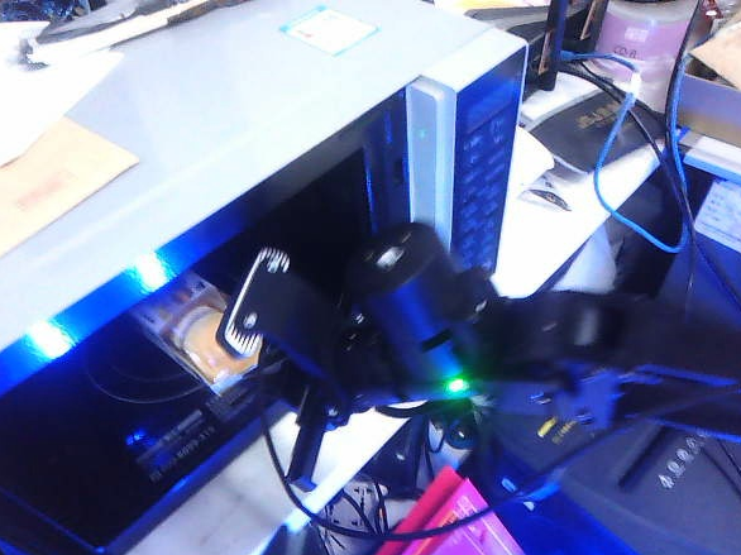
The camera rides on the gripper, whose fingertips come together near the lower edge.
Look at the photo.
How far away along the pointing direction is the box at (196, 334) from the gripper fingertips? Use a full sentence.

In the gripper's forward direction, the gap from the tips to the box at (196, 334) measures 13.1 inches.

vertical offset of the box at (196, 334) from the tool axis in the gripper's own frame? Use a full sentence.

The gripper's vertical error to the box at (196, 334), expressed in its own frame, is 6.6 inches down.

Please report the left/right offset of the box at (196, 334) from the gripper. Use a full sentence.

For the fingers to line up with the box at (196, 334), the hand should shift 4.8 inches left.

